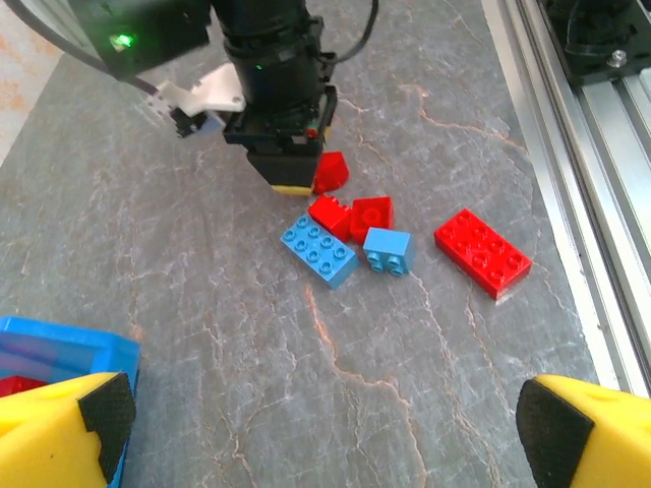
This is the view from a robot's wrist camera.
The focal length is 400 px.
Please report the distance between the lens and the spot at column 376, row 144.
388 millimeters
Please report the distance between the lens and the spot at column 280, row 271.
351 millimeters
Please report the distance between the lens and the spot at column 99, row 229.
459 millimeters
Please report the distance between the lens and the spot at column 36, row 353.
306 millimeters
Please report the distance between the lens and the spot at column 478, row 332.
275 millimeters
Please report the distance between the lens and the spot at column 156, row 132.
516 millimeters
